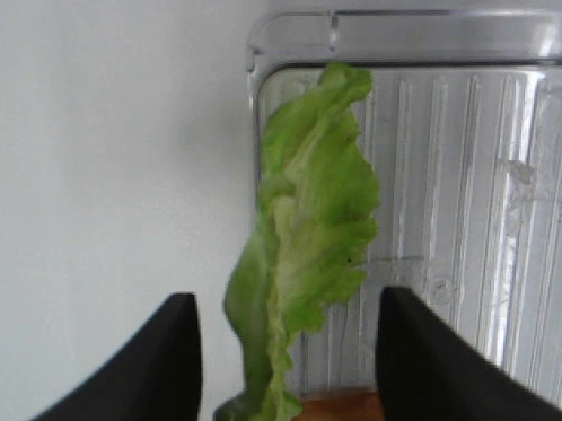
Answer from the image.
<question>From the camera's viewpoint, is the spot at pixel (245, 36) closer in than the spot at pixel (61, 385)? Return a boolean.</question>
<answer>True</answer>
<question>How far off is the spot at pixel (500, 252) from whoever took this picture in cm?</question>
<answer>20.1cm or so.</answer>
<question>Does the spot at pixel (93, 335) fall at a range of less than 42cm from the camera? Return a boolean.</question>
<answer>True</answer>
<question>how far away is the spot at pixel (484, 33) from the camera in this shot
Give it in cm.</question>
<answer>Somewhere near 17.7cm.</answer>
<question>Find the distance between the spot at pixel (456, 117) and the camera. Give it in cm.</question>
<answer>Roughly 18.5cm.</answer>
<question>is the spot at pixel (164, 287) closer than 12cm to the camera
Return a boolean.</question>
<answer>False</answer>
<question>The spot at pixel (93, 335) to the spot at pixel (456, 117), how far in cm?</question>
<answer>14.8cm</answer>
